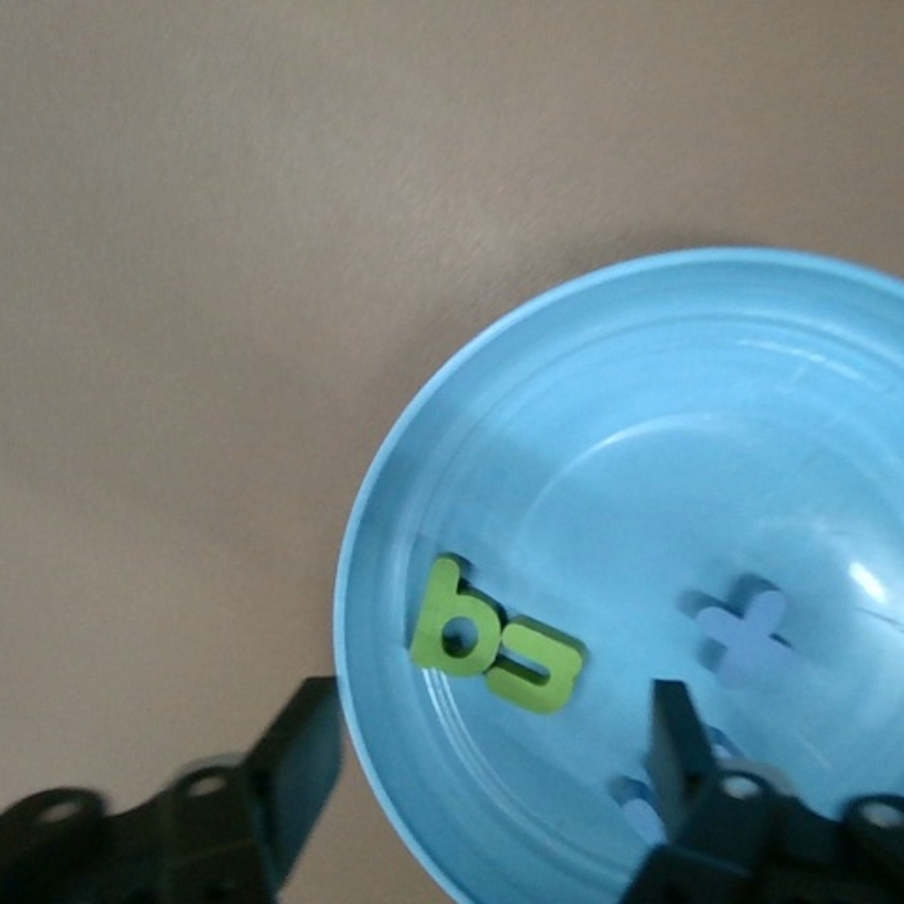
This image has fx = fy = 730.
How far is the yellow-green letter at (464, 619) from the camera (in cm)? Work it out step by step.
True size ≈ 2.3 cm
Edge pixels: (422, 607), (501, 630)
Size in the image = √((501 − 422)² + (630 − 607)²) = 82 px
Distance from the camera = focal length × true size ÷ size in the image = 730 × 2.3 ÷ 82 = 20.5 cm
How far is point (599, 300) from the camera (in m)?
0.181
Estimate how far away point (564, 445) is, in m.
0.200
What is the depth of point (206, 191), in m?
0.210
